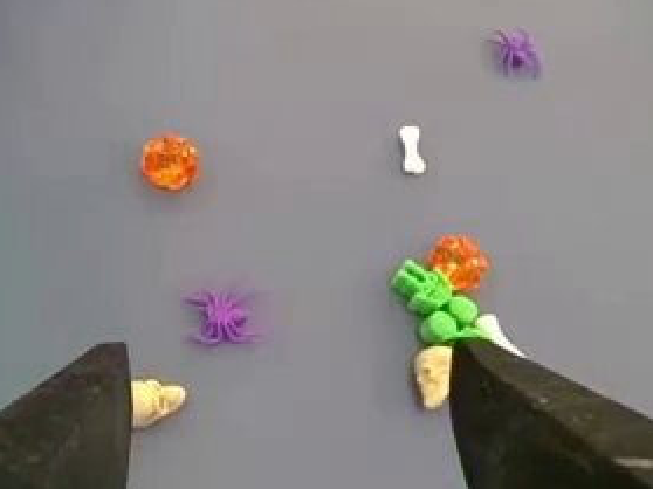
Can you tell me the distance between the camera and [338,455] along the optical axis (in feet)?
0.88

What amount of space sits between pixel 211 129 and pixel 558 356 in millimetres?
172

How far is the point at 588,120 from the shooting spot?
1.372 feet

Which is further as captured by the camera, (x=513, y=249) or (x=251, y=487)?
(x=513, y=249)

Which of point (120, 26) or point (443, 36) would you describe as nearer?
point (120, 26)

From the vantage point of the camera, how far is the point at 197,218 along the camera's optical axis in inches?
11.94

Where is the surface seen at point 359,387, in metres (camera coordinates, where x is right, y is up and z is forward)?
(0.011, -0.053, 0.286)

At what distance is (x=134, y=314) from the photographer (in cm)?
27.0

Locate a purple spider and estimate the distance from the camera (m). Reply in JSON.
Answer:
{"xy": [218, 314], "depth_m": 0.278}

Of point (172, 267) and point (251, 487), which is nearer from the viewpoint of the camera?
point (251, 487)

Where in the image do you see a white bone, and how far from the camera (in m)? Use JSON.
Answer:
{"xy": [410, 148], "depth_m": 0.359}

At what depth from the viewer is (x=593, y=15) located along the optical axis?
0.48m

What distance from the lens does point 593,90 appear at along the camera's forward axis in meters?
0.44

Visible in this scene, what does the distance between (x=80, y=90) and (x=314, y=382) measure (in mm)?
161

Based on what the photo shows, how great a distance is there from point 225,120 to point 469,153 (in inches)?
4.65

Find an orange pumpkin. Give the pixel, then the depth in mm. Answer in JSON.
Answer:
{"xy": [167, 164], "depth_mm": 305}

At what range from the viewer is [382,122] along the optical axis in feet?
1.21

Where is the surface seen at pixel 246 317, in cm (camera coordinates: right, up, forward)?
(-3.0, -2.7, 28.2)

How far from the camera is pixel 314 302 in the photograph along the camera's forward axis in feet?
0.98

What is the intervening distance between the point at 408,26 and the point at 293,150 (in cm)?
12.1
